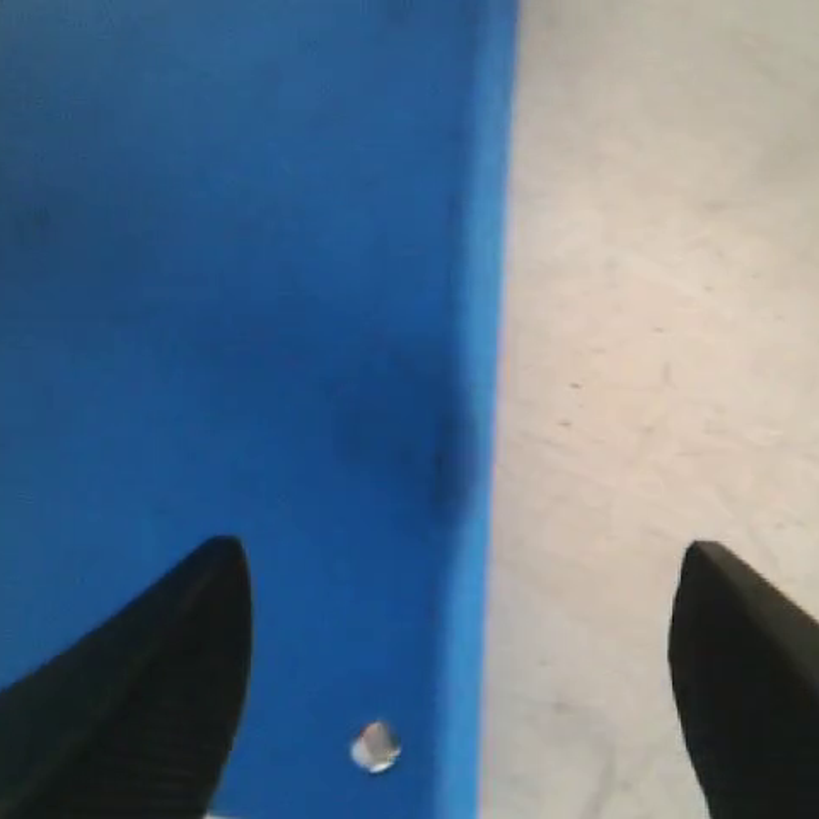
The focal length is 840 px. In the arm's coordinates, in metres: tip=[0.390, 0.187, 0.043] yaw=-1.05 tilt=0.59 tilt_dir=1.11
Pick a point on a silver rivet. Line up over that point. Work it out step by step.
Silver rivet: pixel (374, 746)
Spot straight below the gripper: (536, 571)
Gap right in the picture ≈ -0.029 m
Gap up in the picture ≈ -0.033 m
Picture right, in the arm's axes = (cos(yaw), sin(yaw)) = (cos(-1.05), sin(-1.05)) = (0.498, -0.867)
Picture up, in the arm's axes = (-sin(yaw), cos(yaw)) = (0.867, 0.498)
Move = gap right × picture right + gap up × picture up = -0.029 × (0.498, -0.867) + (-0.033) × (0.867, 0.498) = (-0.043, 0.009) m
New position = tip + move = (0.390, 0.187) + (-0.043, 0.009) = (0.347, 0.196) m
Distance to move = √((-0.043)² + 0.009²) = 0.044 m
Lined up to begin with (within 0.02 m)? 0.044 ≥ 0.02, so no
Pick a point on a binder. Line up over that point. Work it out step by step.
Binder: pixel (197, 256)
Spot straight below the gripper: (536, 571)
Gap right in the picture ≈ -0.079 m
Gap up in the picture ≈ 0.067 m
Picture right, in the arm's axes = (cos(yaw), sin(yaw)) = (cos(-1.05), sin(-1.05)) = (0.498, -0.867)
Picture up, in the arm's axes = (-sin(yaw), cos(yaw)) = (0.867, 0.498)
Move = gap right × picture right + gap up × picture up = -0.079 × (0.498, -0.867) + 0.067 × (0.867, 0.498) = (0.019, 0.102) m
New position = tip + move = (0.390, 0.187) + (0.019, 0.102) = (0.409, 0.289) m
Distance to move = √(0.019² + 0.102²) = 0.104 m
Lined up to begin with (within 0.02 m)? 0.104 ≥ 0.02, so no
